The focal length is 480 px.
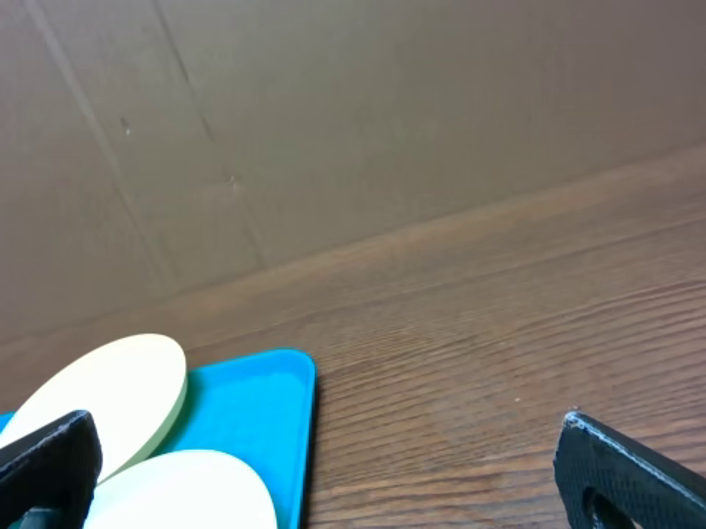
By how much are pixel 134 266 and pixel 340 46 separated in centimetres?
40.3

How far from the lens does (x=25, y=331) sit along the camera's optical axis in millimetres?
707

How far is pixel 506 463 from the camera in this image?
0.933 ft

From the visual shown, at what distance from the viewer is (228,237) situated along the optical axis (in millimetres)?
632

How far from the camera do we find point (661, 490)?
0.226ft

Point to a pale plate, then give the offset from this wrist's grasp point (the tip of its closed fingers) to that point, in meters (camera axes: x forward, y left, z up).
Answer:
[190, 492], offset (0.229, 0.107, -0.124)

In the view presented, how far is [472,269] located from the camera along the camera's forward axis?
1.584 ft

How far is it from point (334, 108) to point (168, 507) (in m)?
0.434

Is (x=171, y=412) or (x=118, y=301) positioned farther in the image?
(x=118, y=301)

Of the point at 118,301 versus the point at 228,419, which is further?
the point at 118,301

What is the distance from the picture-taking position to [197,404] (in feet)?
1.376

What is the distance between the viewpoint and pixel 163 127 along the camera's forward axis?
0.567 meters

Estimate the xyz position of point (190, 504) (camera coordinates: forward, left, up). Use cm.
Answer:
(31.8, 11.1, -16.4)

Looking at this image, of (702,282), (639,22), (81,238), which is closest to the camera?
(702,282)

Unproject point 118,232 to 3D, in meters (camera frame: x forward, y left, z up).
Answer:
(0.631, 0.320, 0.043)

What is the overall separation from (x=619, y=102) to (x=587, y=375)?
36.9 cm

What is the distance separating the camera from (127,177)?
23.45 inches

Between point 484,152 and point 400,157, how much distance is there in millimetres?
99

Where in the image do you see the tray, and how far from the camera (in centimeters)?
(278, 390), 40.4 centimeters

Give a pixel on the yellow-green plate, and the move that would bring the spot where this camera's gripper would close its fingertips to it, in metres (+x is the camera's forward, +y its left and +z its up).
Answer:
[100,390], offset (0.366, 0.246, -0.091)

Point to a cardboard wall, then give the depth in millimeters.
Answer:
(299,132), 569 millimeters
